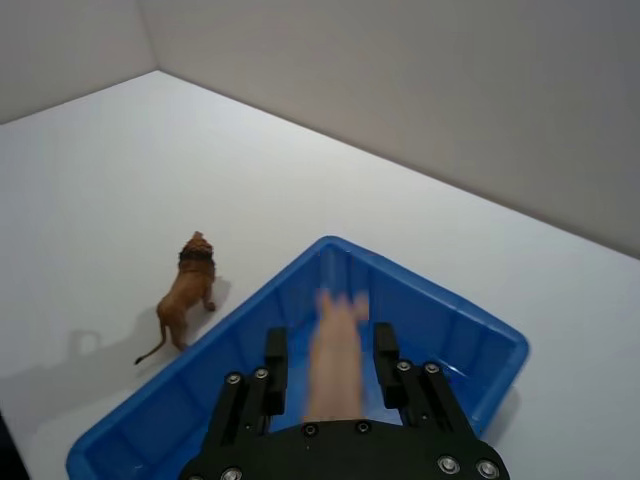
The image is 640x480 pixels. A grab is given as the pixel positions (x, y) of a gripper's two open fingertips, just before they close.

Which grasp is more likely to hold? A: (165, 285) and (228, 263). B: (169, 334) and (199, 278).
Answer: A

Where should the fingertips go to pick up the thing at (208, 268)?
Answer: [[159, 276], [227, 288]]

